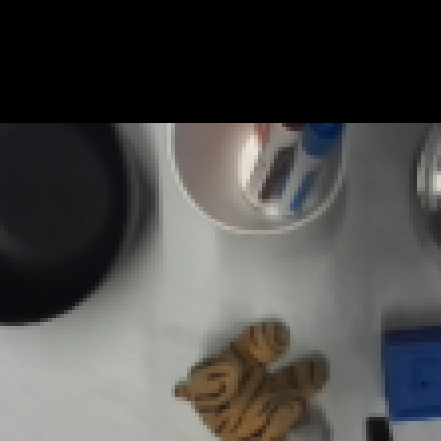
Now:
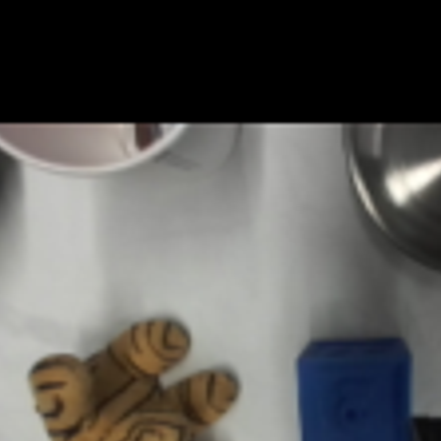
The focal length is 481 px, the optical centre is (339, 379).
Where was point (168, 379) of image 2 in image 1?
[274, 366]
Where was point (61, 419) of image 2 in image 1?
[218, 399]
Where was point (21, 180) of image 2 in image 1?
[160, 223]
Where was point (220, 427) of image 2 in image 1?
[314, 399]
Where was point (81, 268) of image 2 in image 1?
[206, 285]
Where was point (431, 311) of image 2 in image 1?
out of view
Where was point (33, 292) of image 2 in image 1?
[169, 304]
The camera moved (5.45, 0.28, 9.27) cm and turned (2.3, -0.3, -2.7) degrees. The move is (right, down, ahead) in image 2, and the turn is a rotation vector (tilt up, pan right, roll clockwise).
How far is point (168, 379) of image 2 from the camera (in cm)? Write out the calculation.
Match in image 1: (274, 366)
Lens distortion: small
Corrected for the turn = (274, 366) rotated by (-2.3, 0.3, 2.7) degrees = (277, 382)
Disparity in x = 277 - 168 = 109 px
Pixels from centre = 277 - 339 = -62 px
Depth = (focal length * move right - pixels from centre * move ahead) / disparity = (481 * 5.45 - (-62) * 9.27) / 109 = (2621.45 - (-574.74)) / 109 = 3196.19 / 109 = 29.3 cm
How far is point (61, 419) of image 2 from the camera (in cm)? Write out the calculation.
Match in image 1: (218, 399)
Lens distortion: small
Corrected for the turn = (218, 399) rotated by (-2.3, 0.3, 2.7) degrees = (219, 413)
Disparity in x = 219 - 61 = 158 px
Pixels from centre = 219 - 339 = -120 px
Depth = (focal length * move right - pixels from centre * move ahead) / disparity = (481 * 5.45 - (-120) * 9.27) / 158 = (2621.45 - (-1112.4)) / 158 = 3733.85 / 158 = 23.6 cm
